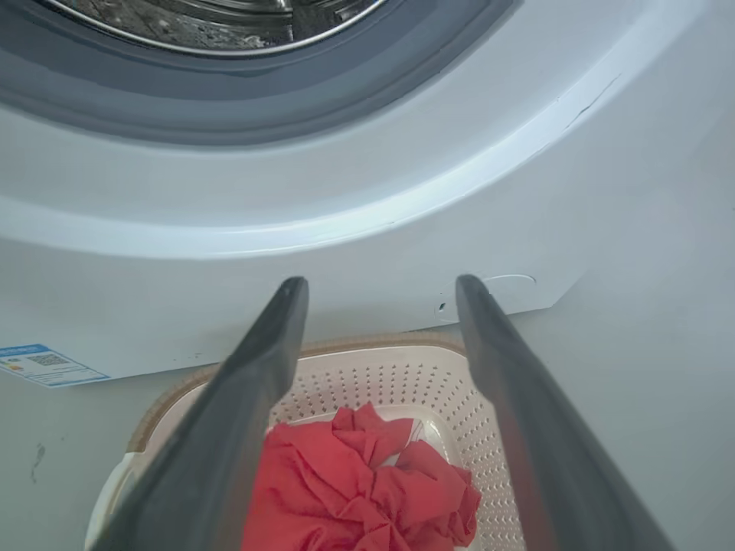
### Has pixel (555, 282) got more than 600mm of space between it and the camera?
no

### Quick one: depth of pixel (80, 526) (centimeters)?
It's roughly 39.4cm from the lens.

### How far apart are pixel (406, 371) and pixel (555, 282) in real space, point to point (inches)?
Around 7.5in, point to point.

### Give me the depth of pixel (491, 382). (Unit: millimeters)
Roughly 79mm from the viewpoint.

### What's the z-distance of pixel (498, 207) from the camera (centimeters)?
That's 27.2cm.

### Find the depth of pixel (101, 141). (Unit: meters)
0.210m or so.

